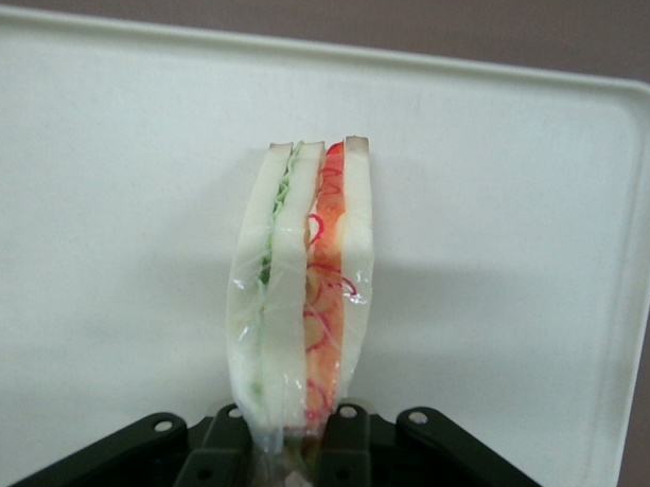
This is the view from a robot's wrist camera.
Q1. From the viewpoint of this shot, is point [292, 79] under 10 in away? (Y/N)
A1. Y

Q2. Please give distance of point [76, 210] from the wrapped sandwich located at [303, 296]. I need it in inches. Tell me briefly.
A2. Estimated: 5.7 in.

Q3. Compute the norm of the vector from point [208, 246] to point [16, 332]. I need it in inches. Tell me briefly.
A3. Approximately 4.2 in.

Q4. please estimate depth for the wrapped sandwich located at [303, 296]
I need it in inches. Tell me briefly.
A4. Depth: 4.9 in.

Q5. does the camera sit more than 14 in from point [228, 70]
(Y/N)
A5. N

Q6. What distance is point [16, 332] from the camera at? I need it in inches. Answer in a sentence.
A6. The depth is 8.2 in.

Q7. Of point [226, 48] and point [495, 461], which is a longer way from the camera? Answer in a sentence.
A7. Point [226, 48] is the farther one.

Q8. Estimate the distance that separates point [226, 48] and point [228, 70]. I need it in inches. Tell me briefly.
A8. About 0.4 in.

